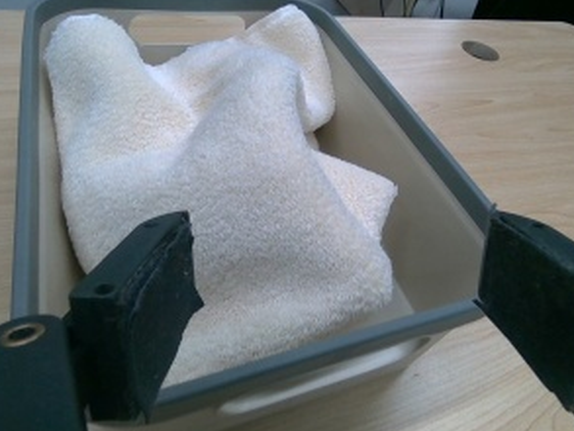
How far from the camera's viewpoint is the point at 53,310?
15.0cm

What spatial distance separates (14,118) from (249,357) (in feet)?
0.90

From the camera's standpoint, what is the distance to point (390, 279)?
161mm

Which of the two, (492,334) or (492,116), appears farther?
(492,116)

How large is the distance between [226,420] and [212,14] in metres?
0.26

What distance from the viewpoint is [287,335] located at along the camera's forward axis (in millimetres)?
149

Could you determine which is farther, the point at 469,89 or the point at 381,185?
the point at 469,89

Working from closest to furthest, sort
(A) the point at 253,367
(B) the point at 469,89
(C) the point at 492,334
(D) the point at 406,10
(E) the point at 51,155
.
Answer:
(A) the point at 253,367
(E) the point at 51,155
(C) the point at 492,334
(B) the point at 469,89
(D) the point at 406,10

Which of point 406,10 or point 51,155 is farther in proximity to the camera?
point 406,10

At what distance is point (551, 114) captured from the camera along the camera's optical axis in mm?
449

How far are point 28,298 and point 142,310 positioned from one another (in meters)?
0.08

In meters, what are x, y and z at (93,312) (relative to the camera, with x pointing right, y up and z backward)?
(-0.030, -0.015, -0.065)

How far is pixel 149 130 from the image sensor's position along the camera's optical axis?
19.5 centimetres

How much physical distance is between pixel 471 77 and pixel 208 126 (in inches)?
15.73

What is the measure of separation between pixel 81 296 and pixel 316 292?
0.325 ft

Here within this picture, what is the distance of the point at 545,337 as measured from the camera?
0.258 feet

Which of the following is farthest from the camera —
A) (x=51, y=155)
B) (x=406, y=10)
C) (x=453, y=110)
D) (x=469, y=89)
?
(x=406, y=10)

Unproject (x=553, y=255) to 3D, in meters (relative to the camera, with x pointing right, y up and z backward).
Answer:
(0.049, -0.007, -0.077)

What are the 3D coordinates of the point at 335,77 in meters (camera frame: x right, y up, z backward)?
(0.034, 0.097, -0.298)

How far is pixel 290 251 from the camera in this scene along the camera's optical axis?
15.5cm

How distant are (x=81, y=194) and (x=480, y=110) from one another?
39.0 cm

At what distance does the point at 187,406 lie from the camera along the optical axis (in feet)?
0.41

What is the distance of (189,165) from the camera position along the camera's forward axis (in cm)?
16.7
